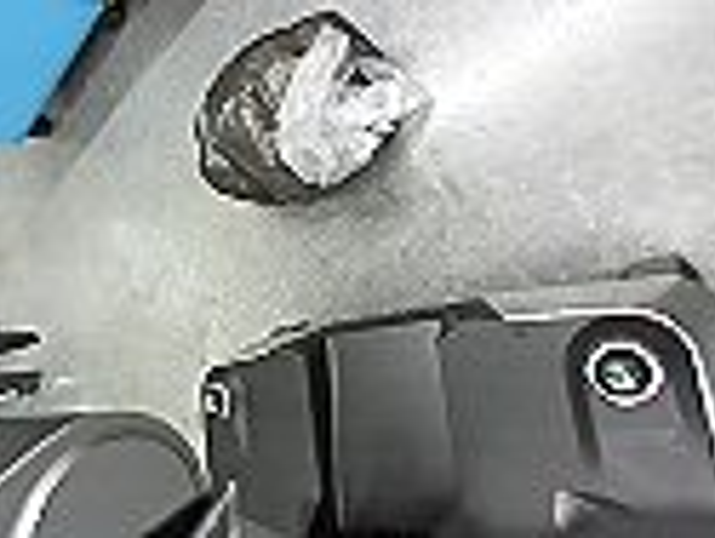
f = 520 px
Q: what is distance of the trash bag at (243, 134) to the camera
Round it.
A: 74cm
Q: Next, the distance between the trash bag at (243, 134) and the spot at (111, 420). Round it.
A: 55cm
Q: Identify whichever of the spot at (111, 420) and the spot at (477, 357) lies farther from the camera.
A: the spot at (477, 357)
